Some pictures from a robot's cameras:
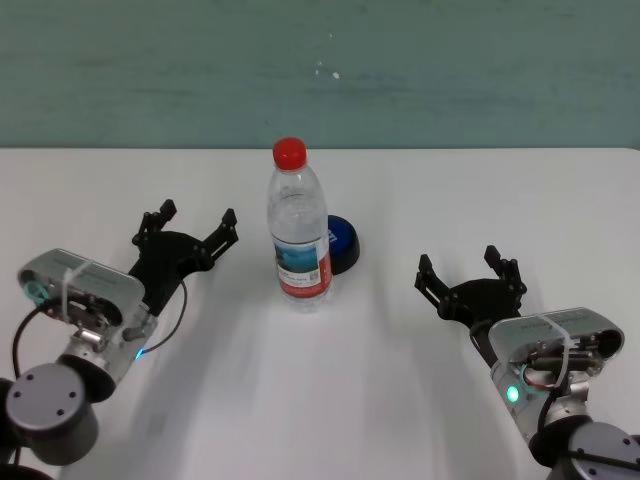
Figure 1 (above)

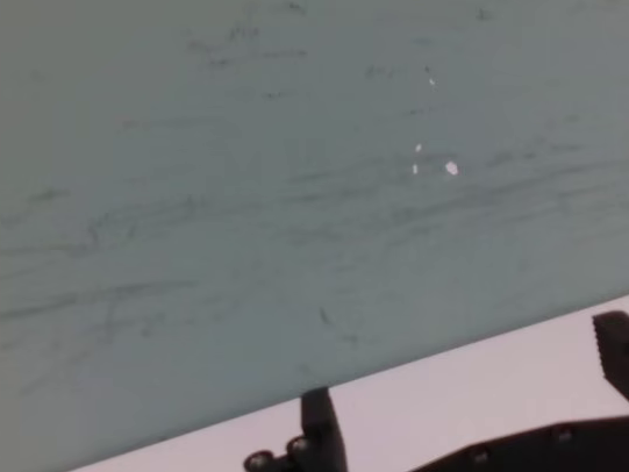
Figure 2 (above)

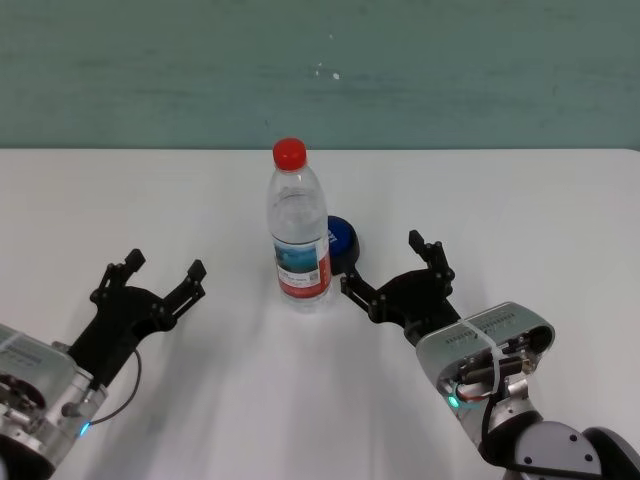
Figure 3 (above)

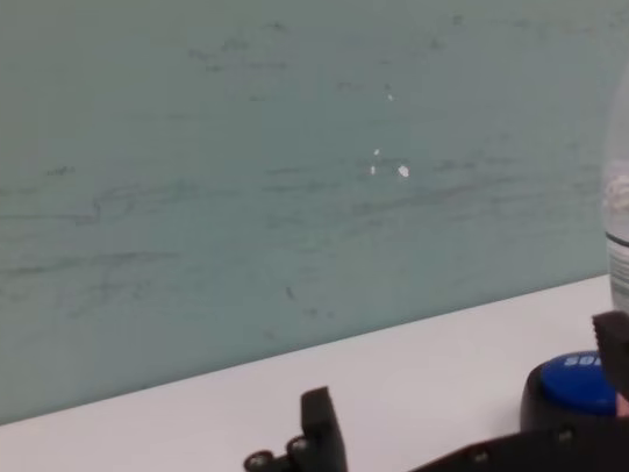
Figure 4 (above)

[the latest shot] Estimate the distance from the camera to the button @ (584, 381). Approximately 35.0 centimeters
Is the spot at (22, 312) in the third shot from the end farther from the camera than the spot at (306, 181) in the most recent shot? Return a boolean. False
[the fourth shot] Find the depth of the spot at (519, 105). Approximately 57.3 centimeters
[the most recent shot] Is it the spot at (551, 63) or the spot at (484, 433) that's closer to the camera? The spot at (484, 433)
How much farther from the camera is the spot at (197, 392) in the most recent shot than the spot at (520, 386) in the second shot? 7.0 centimeters
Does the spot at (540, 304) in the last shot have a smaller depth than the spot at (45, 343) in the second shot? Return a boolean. False
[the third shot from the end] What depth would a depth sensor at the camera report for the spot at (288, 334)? Approximately 45.0 centimeters
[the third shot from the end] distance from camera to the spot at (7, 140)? Approximately 38.0 centimeters
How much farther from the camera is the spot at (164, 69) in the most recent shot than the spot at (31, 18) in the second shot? 9.8 centimeters
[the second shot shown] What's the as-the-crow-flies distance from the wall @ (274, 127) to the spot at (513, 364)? Approximately 21.2 centimeters
